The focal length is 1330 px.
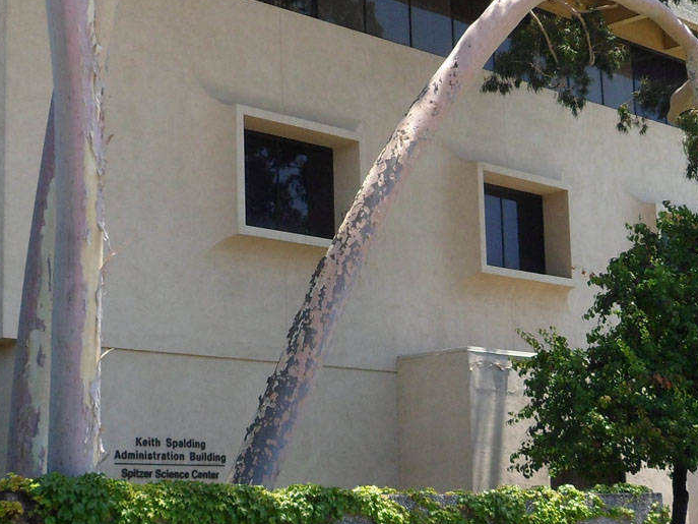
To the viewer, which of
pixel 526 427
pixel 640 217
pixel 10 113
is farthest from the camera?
pixel 640 217

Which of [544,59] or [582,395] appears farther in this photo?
[544,59]

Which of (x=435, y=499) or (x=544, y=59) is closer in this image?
(x=435, y=499)

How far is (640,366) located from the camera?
56.4ft

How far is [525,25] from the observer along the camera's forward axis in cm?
2243

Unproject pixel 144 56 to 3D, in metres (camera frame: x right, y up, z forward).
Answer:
(-2.78, 2.80, 17.97)

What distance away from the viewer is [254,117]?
1888 centimetres

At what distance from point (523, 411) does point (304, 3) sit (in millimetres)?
7062

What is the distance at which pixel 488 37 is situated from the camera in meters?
16.3

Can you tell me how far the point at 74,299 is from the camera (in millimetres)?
11680

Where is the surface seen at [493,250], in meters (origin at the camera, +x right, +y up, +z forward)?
(2.43, 0.19, 22.46)

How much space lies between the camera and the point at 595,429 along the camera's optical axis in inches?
682

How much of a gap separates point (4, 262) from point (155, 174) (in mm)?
2597

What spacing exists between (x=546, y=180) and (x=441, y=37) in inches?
119

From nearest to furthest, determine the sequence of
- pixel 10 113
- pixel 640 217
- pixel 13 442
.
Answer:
pixel 13 442, pixel 10 113, pixel 640 217

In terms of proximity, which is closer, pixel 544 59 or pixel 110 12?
pixel 110 12

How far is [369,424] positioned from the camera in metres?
20.0

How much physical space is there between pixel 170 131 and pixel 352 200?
3245 millimetres

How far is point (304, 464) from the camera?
742 inches

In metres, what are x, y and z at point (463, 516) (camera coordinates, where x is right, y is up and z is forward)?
(1.17, -2.60, 13.66)

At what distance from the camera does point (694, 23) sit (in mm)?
25830

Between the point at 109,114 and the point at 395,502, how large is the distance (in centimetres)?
705

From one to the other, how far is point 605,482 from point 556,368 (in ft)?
5.68
